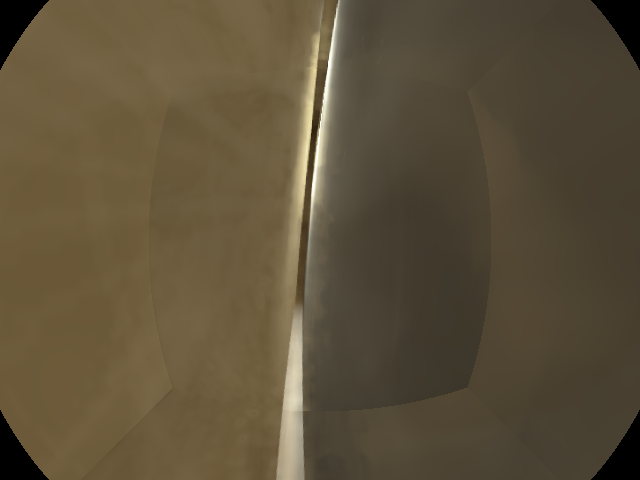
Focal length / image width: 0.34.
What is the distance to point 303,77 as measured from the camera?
51.3 centimetres

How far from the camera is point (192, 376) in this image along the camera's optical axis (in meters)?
0.079

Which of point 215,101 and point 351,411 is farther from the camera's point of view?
point 351,411

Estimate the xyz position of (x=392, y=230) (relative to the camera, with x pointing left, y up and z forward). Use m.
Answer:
(-0.042, 0.005, 0.121)

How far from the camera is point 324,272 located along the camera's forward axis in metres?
0.464

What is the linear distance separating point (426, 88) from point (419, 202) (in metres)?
0.057

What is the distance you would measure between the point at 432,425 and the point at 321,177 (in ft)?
2.944

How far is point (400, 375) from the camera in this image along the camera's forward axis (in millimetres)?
86

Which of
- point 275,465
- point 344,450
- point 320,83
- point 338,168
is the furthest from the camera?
point 320,83

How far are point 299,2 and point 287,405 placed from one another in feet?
4.591

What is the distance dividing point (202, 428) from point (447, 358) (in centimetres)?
12.6

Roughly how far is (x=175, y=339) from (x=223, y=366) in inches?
2.87

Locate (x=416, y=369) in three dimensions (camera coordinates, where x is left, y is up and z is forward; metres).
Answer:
(-0.040, -0.054, 0.074)

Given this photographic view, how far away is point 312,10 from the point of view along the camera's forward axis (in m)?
0.380

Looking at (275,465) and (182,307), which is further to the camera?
(275,465)

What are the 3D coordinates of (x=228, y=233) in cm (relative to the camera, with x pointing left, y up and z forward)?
(6.0, 0.4, 13.4)

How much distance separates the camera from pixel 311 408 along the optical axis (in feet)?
1.514

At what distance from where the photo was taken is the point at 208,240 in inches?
4.07

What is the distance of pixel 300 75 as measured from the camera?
42.8cm

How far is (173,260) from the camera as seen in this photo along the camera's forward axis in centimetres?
7.0

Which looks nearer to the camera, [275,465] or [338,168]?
[338,168]

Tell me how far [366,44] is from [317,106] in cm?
273.1

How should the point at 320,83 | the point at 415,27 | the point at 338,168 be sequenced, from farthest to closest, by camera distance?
the point at 320,83
the point at 338,168
the point at 415,27
